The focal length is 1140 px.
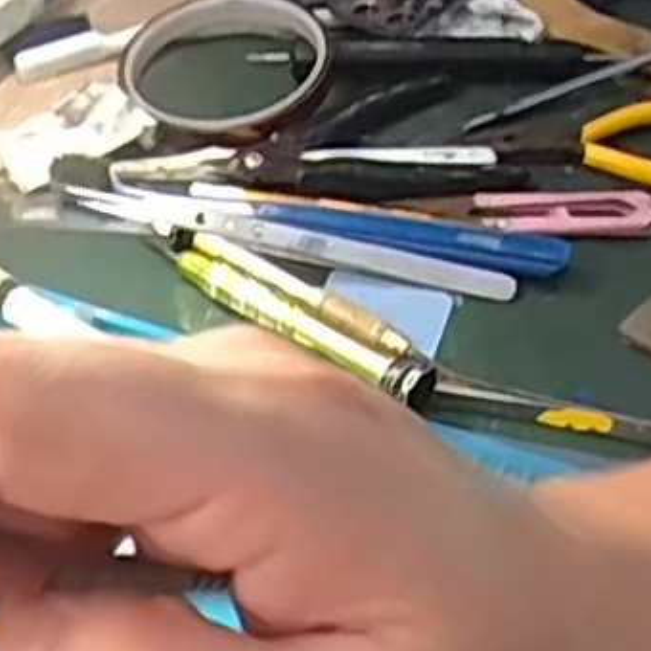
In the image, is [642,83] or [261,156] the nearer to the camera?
[261,156]

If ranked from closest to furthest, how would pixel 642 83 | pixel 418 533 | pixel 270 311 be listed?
pixel 418 533, pixel 270 311, pixel 642 83

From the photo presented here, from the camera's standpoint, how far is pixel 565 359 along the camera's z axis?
0.395 metres

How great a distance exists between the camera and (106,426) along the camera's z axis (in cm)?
13.3

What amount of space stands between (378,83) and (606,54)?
0.104 metres

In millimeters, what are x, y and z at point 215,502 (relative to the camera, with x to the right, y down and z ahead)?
(-14, 22, 139)

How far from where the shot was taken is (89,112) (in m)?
0.440

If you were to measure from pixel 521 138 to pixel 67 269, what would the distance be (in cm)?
18.6

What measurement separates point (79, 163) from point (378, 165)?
4.37 inches

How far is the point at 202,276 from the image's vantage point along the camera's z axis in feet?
1.302

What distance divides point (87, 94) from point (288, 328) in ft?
0.434

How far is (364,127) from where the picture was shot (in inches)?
18.75

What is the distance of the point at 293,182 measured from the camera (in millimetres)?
431

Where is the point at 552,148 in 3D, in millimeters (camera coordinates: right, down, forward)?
(90, -69, 467)

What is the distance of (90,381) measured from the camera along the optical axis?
134mm

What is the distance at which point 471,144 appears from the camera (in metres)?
0.465

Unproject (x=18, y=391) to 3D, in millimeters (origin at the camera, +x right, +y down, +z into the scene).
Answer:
(-36, 8, 132)

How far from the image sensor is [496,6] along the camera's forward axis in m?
0.530

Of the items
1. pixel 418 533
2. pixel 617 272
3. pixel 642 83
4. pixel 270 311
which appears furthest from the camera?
pixel 642 83

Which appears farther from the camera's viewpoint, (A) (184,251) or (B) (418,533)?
(A) (184,251)

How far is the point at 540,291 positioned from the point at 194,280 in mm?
123

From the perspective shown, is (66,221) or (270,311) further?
(66,221)
